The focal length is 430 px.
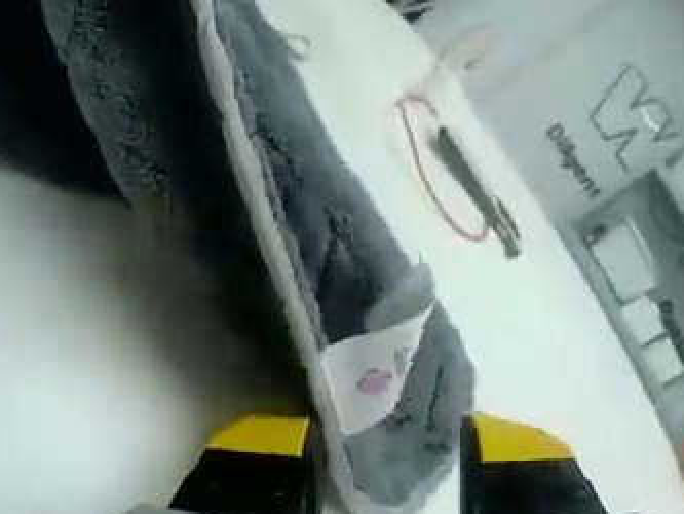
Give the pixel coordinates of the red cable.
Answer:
(426,181)

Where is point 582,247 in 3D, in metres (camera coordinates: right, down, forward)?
(1.197, -0.027, 1.942)

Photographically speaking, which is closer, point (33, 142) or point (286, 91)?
point (33, 142)

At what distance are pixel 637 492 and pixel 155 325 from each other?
52.9 cm

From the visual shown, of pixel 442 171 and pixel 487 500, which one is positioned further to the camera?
pixel 442 171

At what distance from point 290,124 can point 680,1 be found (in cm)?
271.4

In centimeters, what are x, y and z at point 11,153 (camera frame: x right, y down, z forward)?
(-9.5, -2.6, 9.5)

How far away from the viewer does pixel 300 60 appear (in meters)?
0.301

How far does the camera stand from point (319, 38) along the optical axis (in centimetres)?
36.8

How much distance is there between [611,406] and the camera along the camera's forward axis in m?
0.462

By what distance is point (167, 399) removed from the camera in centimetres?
10.2

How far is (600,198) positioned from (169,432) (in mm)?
2395

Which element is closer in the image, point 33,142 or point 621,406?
point 33,142

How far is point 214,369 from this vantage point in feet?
0.388

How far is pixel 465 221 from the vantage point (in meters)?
0.389

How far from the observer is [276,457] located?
0.289ft

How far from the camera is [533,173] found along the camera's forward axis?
2204mm
